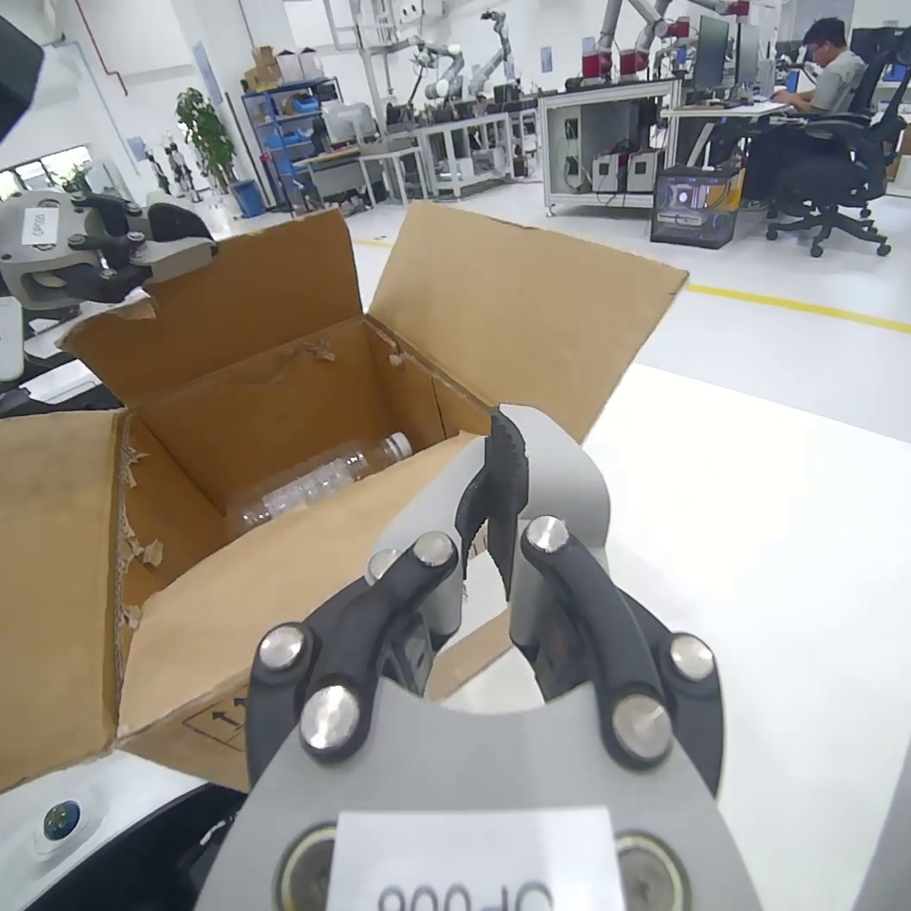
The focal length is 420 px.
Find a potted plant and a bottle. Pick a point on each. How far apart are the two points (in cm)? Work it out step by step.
Potted plant: pixel (197, 115), depth ≈ 512.9 cm
Bottle: pixel (343, 466), depth ≈ 45.6 cm
Offset in the image plane ≈ 573.9 cm
Depth offset = 512.9 - 45.6 = 467.3 cm
Distance = √(offset in the image plane² + depth offset²) = √(573.9² + 467.3²) = 740.1 cm
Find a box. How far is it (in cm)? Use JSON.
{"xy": [197, 355], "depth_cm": 37.5}
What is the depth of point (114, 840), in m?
0.455
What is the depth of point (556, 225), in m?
3.272
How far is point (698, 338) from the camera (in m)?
1.740
